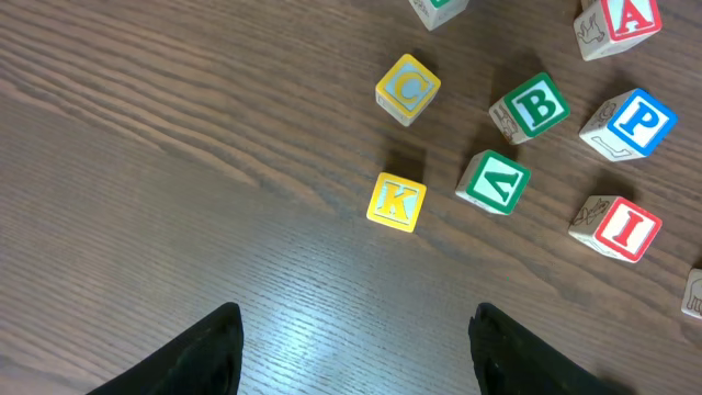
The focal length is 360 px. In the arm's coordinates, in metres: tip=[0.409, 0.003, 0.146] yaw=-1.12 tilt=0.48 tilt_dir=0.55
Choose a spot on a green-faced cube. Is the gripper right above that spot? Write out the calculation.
Green-faced cube: at (532, 109)
Spot straight below the gripper: (363, 251)
Offset right in the picture ≈ 0.100 m
Offset up in the picture ≈ 0.090 m
Picture right, in the arm's axes = (cos(yaw), sin(yaw)) = (cos(-1.12), sin(-1.12)) = (0.436, -0.900)
Picture up, in the arm's axes = (-sin(yaw), cos(yaw)) = (0.900, 0.436)
Move = offset right × picture right + offset up × picture up = 0.100 × (0.436, -0.900) + 0.090 × (0.900, 0.436) = (0.125, -0.051) m
Goal = tip + move = (0.409, 0.003) + (0.125, -0.051) = (0.534, -0.048) m
Length of the move = √(0.125² + (-0.051)²) = 0.135 m
Lined up (within 0.02 m)? 0.135 ≥ 0.02, so no
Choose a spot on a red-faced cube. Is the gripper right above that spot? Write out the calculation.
Red-faced cube: at (615, 226)
Spot straight below the gripper: (363, 251)
Offset right in the picture ≈ 0.149 m
Offset up in the picture ≈ 0.020 m
Picture right, in the arm's axes = (cos(yaw), sin(yaw)) = (cos(-1.12), sin(-1.12)) = (0.436, -0.900)
Picture up, in the arm's axes = (-sin(yaw), cos(yaw)) = (0.900, 0.436)
Move = offset right × picture right + offset up × picture up = 0.149 × (0.436, -0.900) + 0.020 × (0.900, 0.436) = (0.083, -0.125) m
Goal = tip + move = (0.409, 0.003) + (0.083, -0.125) = (0.492, -0.122) m
Length of the move = √(0.083² + (-0.125)²) = 0.150 m
Lined up (within 0.02 m)? 0.150 ≥ 0.02, so no
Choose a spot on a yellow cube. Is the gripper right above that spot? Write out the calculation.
Yellow cube: at (398, 192)
Spot straight below the gripper: (363, 251)
Offset right in the picture ≈ 0.021 m
Offset up in the picture ≈ 0.040 m
Picture right, in the arm's axes = (cos(yaw), sin(yaw)) = (cos(-1.12), sin(-1.12)) = (0.436, -0.900)
Picture up, in the arm's axes = (-sin(yaw), cos(yaw)) = (0.900, 0.436)
Move = offset right × picture right + offset up × picture up = 0.021 × (0.436, -0.900) + 0.040 × (0.900, 0.436) = (0.045, -0.001) m
Goal = tip + move = (0.409, 0.003) + (0.045, -0.001) = (0.454, 0.002) m
Length of the move = √(0.045² + (-0.001)²) = 0.045 m
Lined up (within 0.02 m)? 0.045 ≥ 0.02, so no
